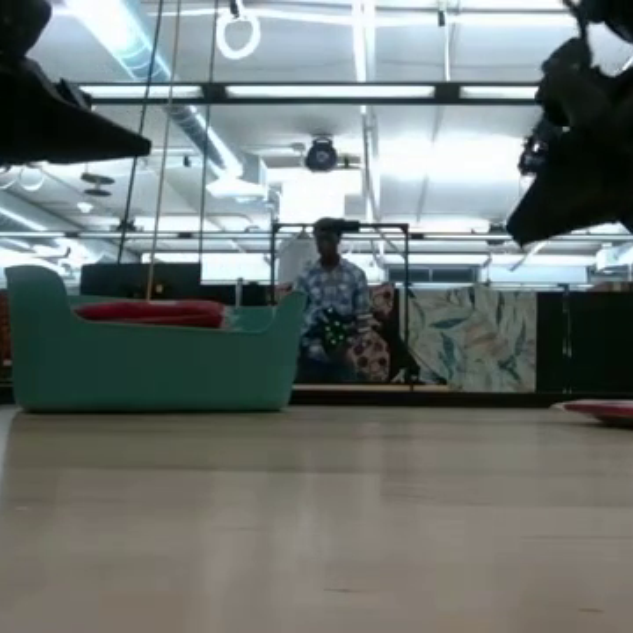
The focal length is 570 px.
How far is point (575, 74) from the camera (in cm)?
35.7
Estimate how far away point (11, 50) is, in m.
0.387
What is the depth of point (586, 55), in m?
0.418
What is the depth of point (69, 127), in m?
0.373
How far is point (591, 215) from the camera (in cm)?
44.2
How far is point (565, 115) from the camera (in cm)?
35.4
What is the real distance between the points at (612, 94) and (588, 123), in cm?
9.2
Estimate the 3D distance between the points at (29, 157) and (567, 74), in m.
0.345
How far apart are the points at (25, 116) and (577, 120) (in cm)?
34.2
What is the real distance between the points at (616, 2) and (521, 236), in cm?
17.6
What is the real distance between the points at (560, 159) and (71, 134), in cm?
33.5
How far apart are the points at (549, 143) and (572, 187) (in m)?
0.036
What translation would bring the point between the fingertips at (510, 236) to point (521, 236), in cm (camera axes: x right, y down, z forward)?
1.0, -0.1, 0.6
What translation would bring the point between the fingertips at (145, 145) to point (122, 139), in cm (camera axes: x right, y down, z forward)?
-0.9, 0.1, -1.6
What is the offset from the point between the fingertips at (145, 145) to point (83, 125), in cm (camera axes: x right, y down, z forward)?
-2.9, -0.5, -2.6
